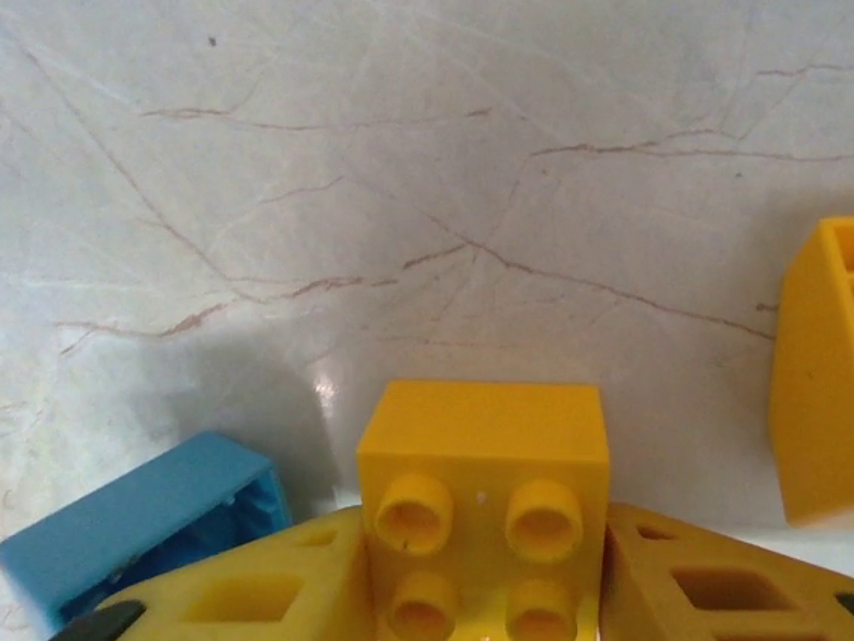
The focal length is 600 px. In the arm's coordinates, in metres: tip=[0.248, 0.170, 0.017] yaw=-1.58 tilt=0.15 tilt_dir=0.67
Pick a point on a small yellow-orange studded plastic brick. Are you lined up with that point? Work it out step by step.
Small yellow-orange studded plastic brick: at (484, 440)
Where the gripper would land: (486, 538)
Error right in the image ~ 0.001 m
Error up in the image ~ 0.024 m
Image right, in the arm's axes = (cos(yaw), sin(yaw)) = (cos(-1.58), sin(-1.58)) = (-0.009, -1.000)
Image up, in the arm's axes = (-sin(yaw), cos(yaw)) = (1.000, -0.009)
Move = error right * image right + error up * image up = 0.001 * (-0.009, -1.000) + 0.024 * (1.000, -0.009) = (0.024, -0.001) m
Goal = tip + move = (0.248, 0.170) + (0.024, -0.001) = (0.272, 0.169) m
Length of the move = sqrt(0.024**2 + (-0.001)**2) = 0.024 m
Lined up (within 0.02 m)? 0.024 >= 0.02, so no
